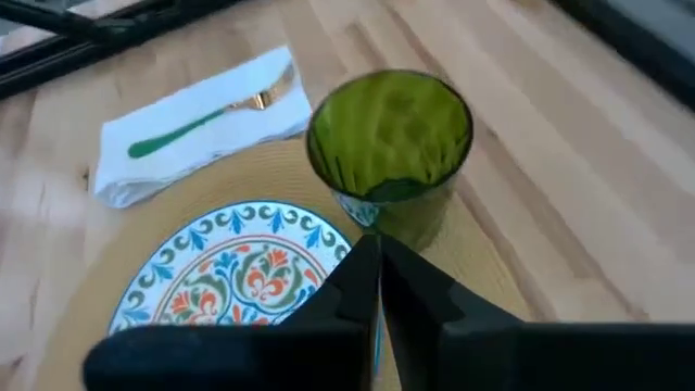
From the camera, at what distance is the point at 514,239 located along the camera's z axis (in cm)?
25.2

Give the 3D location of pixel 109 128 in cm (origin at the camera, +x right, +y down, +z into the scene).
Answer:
(-26.1, -7.1, 38.0)

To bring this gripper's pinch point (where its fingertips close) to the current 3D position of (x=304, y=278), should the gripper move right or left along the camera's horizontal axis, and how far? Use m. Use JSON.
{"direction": "left", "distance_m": 0.044}

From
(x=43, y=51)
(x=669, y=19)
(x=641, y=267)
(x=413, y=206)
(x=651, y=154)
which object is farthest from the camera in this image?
(x=43, y=51)

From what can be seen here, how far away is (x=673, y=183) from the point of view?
0.248 metres

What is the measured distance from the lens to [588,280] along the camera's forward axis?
0.229 m

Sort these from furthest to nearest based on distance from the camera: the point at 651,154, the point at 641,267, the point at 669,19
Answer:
the point at 669,19 > the point at 651,154 > the point at 641,267

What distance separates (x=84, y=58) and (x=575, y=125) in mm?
583

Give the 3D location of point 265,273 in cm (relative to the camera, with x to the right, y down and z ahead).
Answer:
(-6.4, 6.1, 27.2)

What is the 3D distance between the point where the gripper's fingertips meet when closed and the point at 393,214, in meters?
0.071

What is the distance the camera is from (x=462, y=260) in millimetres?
251

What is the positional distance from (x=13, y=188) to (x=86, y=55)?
19.5 centimetres

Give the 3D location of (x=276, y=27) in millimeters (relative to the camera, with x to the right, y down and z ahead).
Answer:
(-90, -205, 434)

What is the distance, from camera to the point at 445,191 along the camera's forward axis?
18.0 centimetres

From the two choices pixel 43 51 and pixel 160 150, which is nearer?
pixel 160 150

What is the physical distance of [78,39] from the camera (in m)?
0.458

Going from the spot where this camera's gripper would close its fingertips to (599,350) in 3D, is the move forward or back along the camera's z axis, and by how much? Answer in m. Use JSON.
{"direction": "back", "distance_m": 0.075}

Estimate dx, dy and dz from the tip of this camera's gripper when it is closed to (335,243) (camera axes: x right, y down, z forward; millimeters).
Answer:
(-21, 18, 153)

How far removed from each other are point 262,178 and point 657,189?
1.007ft

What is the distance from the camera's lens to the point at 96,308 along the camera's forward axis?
0.292 metres

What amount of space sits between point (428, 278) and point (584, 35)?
37.1 centimetres

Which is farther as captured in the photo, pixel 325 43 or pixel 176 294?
pixel 325 43

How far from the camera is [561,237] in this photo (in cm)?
24.6

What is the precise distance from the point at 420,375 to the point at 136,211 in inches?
13.57

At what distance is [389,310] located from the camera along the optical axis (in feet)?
0.291

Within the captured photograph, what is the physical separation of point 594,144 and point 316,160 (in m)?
0.229

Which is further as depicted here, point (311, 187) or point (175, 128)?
point (175, 128)
